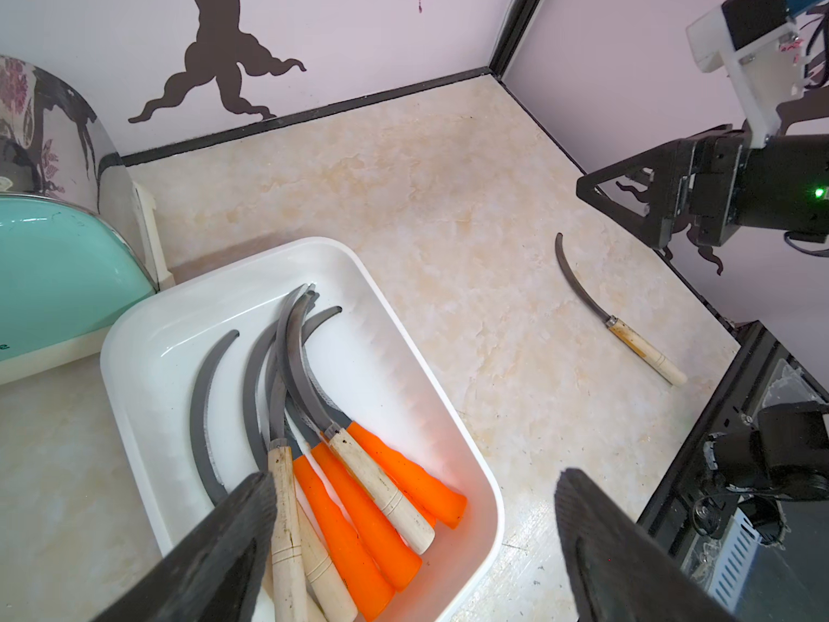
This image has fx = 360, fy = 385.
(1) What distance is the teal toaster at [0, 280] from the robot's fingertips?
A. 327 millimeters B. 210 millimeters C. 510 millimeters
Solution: A. 327 millimeters
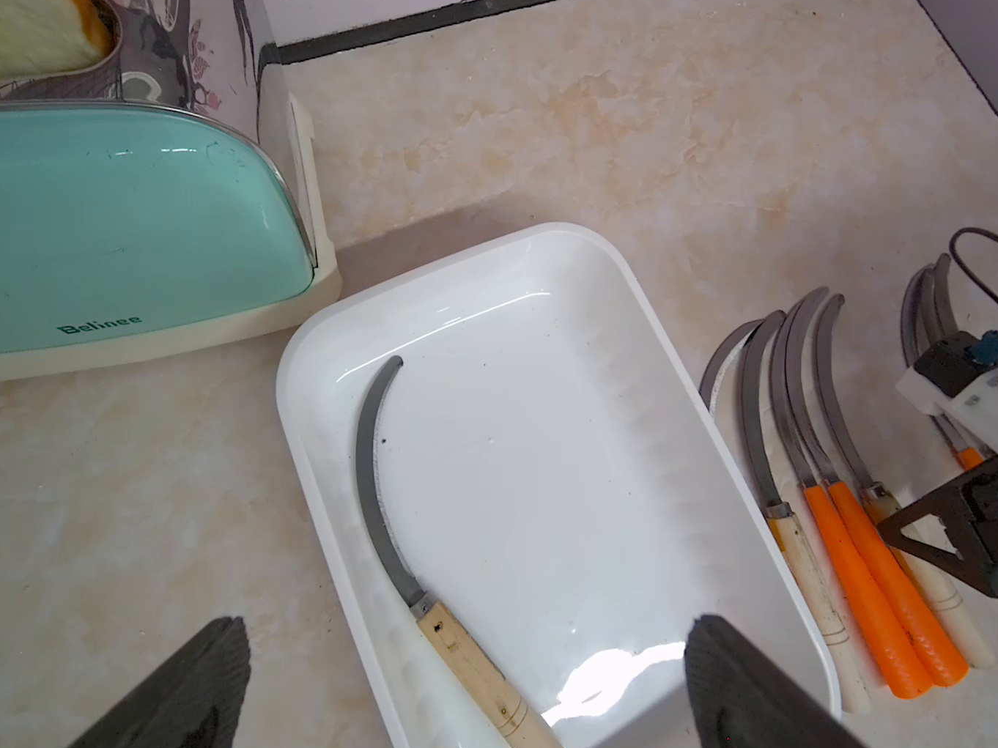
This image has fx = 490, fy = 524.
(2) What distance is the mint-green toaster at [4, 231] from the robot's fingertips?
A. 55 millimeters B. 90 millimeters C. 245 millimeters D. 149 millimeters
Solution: C. 245 millimeters
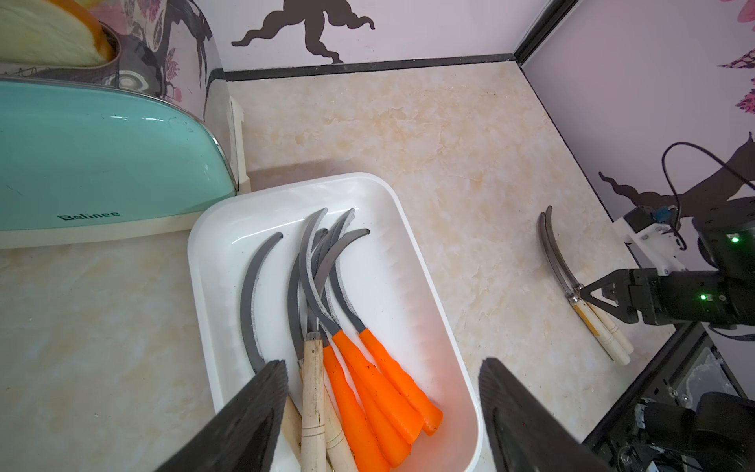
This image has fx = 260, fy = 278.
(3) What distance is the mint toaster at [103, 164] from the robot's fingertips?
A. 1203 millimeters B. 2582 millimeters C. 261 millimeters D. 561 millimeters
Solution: C. 261 millimeters
